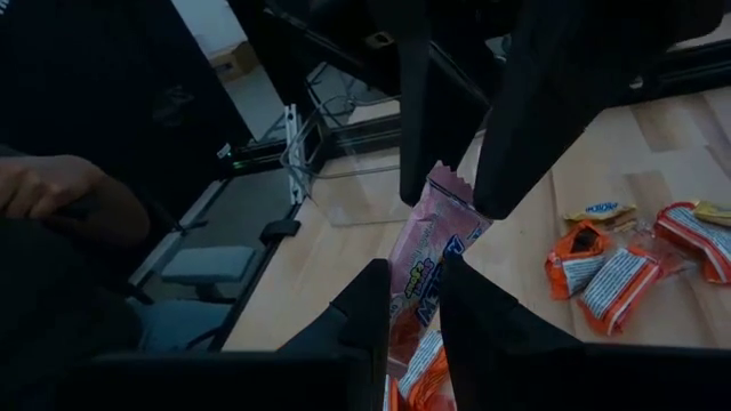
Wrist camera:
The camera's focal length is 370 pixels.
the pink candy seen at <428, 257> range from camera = 11.0 cm
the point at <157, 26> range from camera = 246.7 cm
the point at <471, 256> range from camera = 36.4 cm
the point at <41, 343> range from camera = 51.4 cm
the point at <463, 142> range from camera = 13.0 cm
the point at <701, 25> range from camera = 9.7 cm
